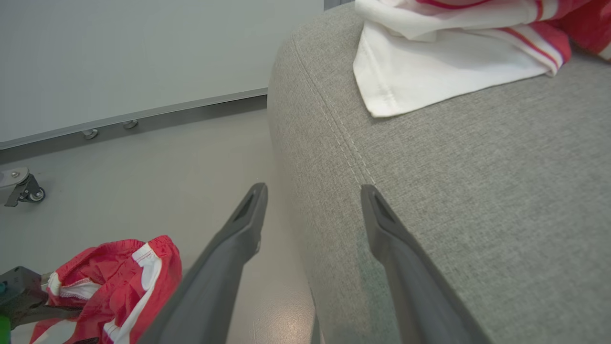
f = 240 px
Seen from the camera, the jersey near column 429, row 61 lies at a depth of 161 mm.
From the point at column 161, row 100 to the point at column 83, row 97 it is 161 mm.
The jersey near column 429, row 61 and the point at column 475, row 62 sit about 31 mm from each other.
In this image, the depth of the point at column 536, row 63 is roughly 144 mm.
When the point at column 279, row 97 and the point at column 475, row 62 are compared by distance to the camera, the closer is the point at column 475, row 62.
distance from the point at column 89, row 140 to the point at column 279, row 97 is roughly 691 mm
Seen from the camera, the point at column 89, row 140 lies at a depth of 633 mm.
